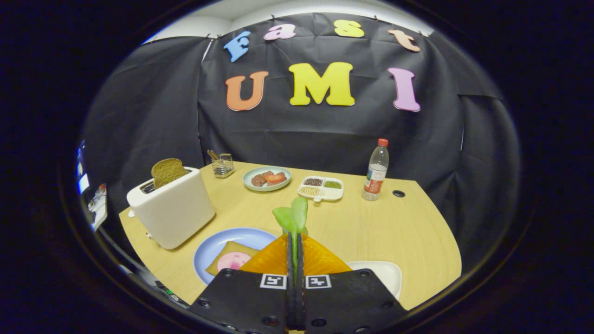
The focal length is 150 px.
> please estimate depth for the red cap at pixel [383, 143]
roughly 40.6 cm
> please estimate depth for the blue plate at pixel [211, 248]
roughly 24.0 cm
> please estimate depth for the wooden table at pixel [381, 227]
roughly 33.2 cm
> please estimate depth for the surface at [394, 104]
roughly 60.4 cm
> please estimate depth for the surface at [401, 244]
roughly 25.3 cm
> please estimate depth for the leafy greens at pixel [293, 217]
roughly 15.8 cm
